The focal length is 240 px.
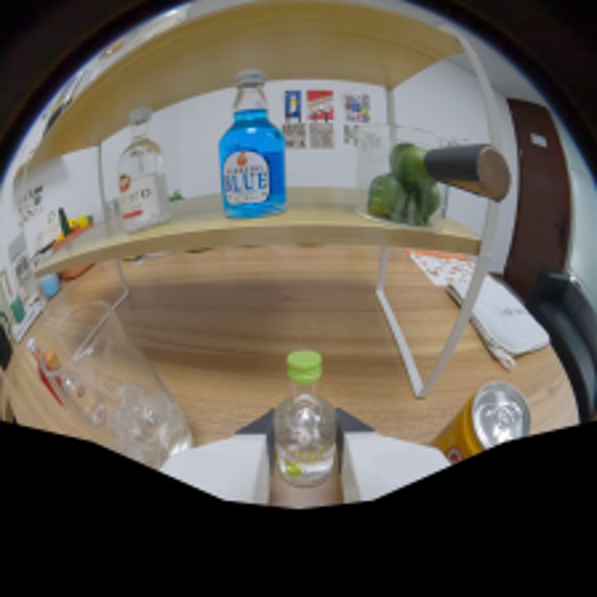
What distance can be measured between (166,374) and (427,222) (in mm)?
276

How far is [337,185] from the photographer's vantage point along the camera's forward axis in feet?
5.549

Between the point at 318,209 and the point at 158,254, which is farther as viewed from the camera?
the point at 158,254

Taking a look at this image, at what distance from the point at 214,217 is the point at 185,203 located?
0.427 ft

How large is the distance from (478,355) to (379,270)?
7.55 inches

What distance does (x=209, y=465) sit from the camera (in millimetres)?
64

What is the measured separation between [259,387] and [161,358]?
0.133 m

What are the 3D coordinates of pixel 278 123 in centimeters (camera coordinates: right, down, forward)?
(-15.8, -138.0, 142.7)

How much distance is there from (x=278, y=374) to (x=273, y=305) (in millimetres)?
126

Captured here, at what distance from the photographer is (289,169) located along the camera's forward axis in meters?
1.638

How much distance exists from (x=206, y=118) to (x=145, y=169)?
2.025 m

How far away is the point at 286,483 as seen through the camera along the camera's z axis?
0.133 metres

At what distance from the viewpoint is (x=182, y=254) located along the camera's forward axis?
1.773 feet

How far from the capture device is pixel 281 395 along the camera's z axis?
0.206 meters

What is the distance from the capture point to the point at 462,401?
0.581ft

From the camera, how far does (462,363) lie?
0.219 metres

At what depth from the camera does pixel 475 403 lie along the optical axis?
0.084m

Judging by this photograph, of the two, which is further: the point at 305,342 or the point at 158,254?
the point at 158,254

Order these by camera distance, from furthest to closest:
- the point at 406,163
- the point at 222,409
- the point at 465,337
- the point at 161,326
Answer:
the point at 161,326 > the point at 465,337 > the point at 222,409 > the point at 406,163

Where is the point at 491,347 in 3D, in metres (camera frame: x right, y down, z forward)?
(0.255, 0.063, 0.221)

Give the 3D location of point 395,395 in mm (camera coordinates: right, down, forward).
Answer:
(94, 92, 198)

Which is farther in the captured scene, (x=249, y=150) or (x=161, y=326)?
(x=161, y=326)

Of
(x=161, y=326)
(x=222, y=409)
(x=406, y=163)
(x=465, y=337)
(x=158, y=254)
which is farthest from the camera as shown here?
(x=158, y=254)
